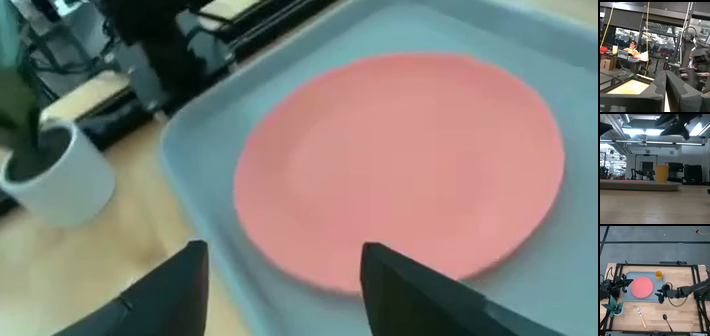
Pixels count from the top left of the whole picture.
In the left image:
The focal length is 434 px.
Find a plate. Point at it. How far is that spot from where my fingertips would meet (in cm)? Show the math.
Where the fingertips would meet: pixel (283, 274), depth ~ 10.9 cm
Plate: pixel (402, 160), depth ~ 36.0 cm
Ahead = object depth - fingertip depth = 36.0 - 10.9 = 25.1 cm
Right of the fingertips ~ 12.4 cm
Down from the fingertips ~ -5.2 cm
Distance = sqrt(ahead**2 + right**2 + down**2) = sqrt(25.1**2 + 12.4**2 + (-5.2)**2) = 28.5 cm
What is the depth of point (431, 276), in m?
0.086
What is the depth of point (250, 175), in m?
0.402
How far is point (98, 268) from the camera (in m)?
0.415
